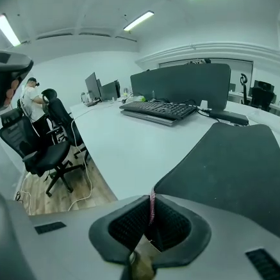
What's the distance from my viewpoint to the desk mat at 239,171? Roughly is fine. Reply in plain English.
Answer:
0.12 m or so.
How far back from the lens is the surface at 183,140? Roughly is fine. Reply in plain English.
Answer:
The camera is 0.25 m from the surface at 183,140.
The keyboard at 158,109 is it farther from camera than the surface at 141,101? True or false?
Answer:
false
